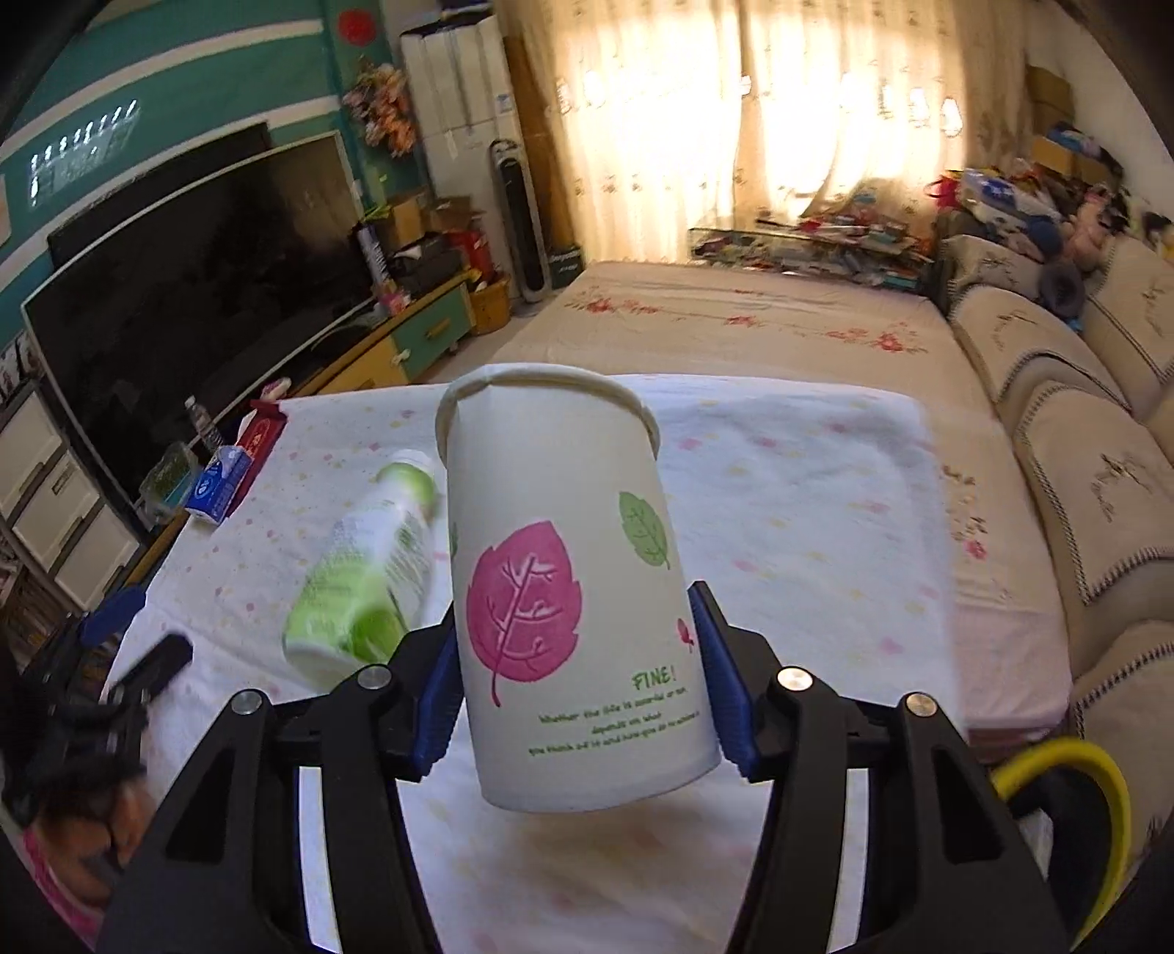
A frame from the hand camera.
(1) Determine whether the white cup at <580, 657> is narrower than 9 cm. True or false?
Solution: True.
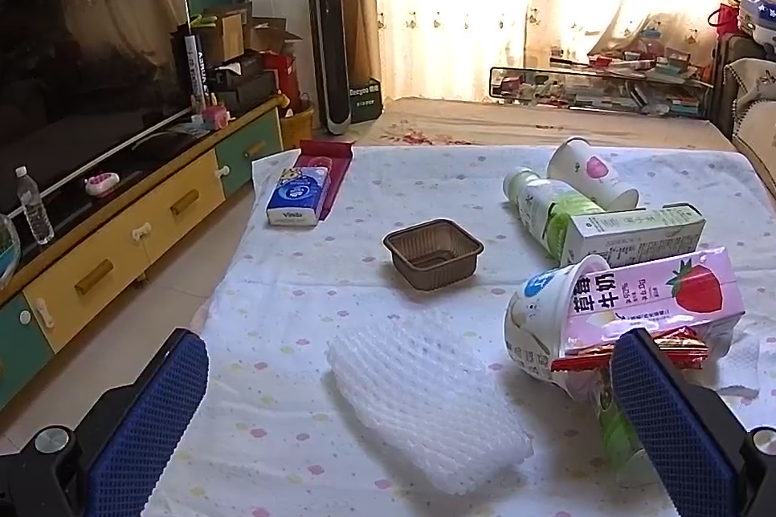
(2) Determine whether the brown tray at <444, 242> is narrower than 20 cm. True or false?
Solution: True.
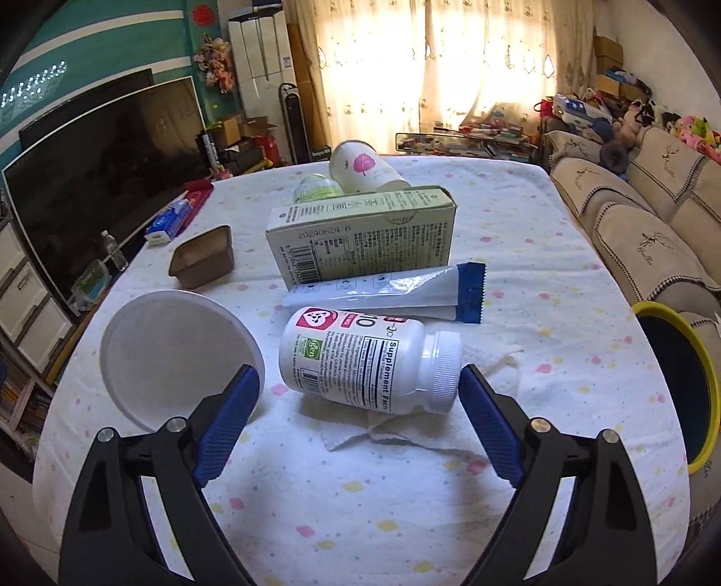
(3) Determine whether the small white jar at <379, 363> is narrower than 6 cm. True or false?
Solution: True.
